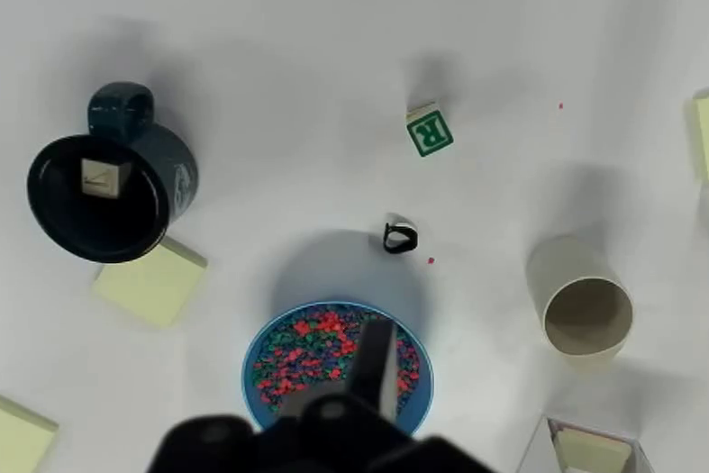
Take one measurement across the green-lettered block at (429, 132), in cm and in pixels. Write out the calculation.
True size: about 3.7 cm
Edge pixels: (419, 108), (437, 150)
Apparent size = sqrt((437 - 419)^2 + (150 - 108)^2) = 46 px
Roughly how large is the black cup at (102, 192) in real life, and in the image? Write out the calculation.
True size: about 12.7 cm
Edge pixels: (56, 243), (164, 127)
Apparent size = sqrt((164 - 56)^2 + (243 - 127)^2) = 158 px
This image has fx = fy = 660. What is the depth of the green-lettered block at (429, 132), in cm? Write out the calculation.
Depth = focal length * true size / apparent size = 660 * 3.7 / 46 = 53.1 cm
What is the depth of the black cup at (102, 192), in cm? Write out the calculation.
Depth = focal length * true size / apparent size = 660 * 12.7 / 158 = 53.1 cm
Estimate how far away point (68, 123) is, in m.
0.58
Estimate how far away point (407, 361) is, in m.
0.65
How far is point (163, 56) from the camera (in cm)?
56.2
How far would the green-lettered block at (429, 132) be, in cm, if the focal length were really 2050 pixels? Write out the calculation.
Depth = focal length * true size / apparent size = 2050 * 3.7 / 46 = 164.9 cm
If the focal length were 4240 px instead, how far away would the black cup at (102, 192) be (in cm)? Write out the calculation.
Depth = focal length * true size / apparent size = 4240 * 12.7 / 158 = 340.8 cm
